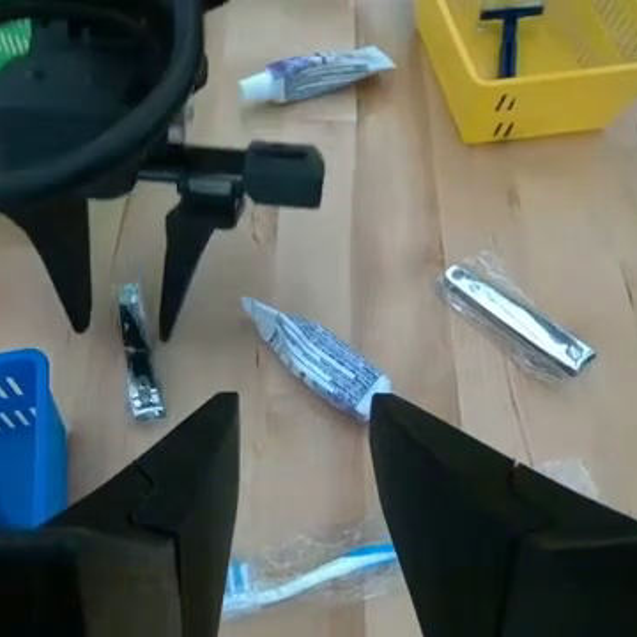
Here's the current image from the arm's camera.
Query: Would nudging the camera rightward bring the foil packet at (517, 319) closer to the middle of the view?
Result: Yes
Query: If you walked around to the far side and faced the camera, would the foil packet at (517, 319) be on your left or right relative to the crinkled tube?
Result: Left
